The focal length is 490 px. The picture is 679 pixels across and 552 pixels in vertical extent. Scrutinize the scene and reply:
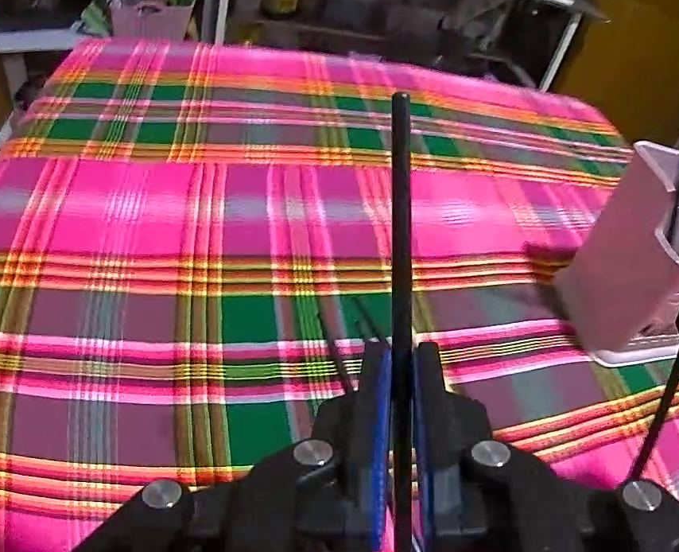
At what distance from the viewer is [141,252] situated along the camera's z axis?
321 mm

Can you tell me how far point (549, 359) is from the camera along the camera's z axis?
32.4cm

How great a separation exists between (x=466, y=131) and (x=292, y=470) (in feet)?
1.655

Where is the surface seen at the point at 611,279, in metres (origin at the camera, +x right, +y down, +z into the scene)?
(0.198, 0.006, 0.320)

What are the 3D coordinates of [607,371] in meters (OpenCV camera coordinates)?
(0.200, 0.077, 0.326)

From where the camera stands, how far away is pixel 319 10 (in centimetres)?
141.0

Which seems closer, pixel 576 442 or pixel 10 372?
pixel 10 372

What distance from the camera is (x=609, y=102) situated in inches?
61.29

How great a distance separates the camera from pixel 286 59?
55.6cm

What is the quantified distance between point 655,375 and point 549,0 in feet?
3.934

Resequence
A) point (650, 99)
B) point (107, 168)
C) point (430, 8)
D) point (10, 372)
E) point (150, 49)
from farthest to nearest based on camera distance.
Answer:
1. point (650, 99)
2. point (430, 8)
3. point (150, 49)
4. point (107, 168)
5. point (10, 372)

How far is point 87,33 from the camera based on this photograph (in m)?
1.058

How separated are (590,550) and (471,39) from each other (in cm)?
175.9

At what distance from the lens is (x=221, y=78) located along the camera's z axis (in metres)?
0.495

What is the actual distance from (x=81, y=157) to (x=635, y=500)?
430mm

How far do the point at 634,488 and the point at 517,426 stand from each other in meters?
0.242

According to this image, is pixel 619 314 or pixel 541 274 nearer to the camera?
pixel 619 314

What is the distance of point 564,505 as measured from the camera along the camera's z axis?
0.064 meters

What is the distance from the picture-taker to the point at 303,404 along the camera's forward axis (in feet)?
0.906

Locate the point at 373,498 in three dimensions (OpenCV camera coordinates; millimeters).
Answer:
(5, 38, 77)

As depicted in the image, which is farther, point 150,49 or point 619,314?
point 150,49

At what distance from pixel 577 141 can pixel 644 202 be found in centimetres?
34.4

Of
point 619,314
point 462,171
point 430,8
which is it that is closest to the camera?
point 619,314
